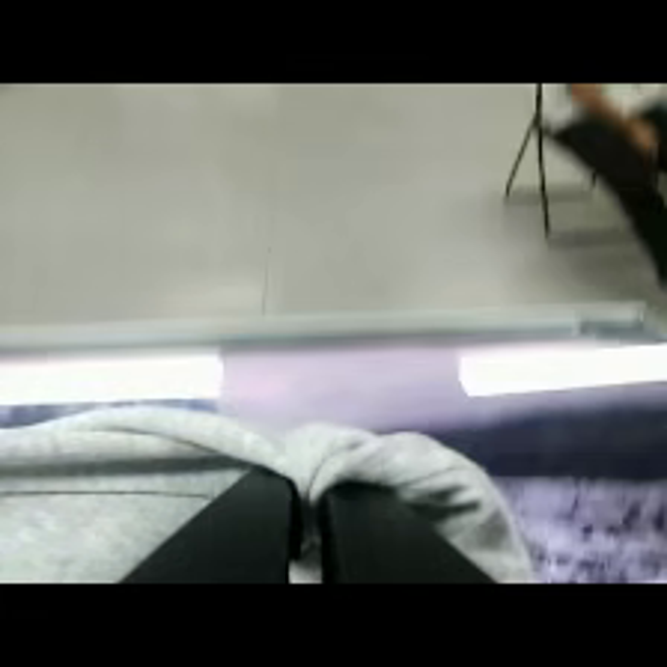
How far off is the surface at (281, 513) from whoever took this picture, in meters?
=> 0.126 m from the camera.
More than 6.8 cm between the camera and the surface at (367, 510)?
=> Yes.
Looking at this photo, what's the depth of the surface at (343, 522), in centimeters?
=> I'd estimate 12.1 cm.
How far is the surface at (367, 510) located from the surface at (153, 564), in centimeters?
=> About 4.2 cm apart.
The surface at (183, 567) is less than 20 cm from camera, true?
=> Yes.
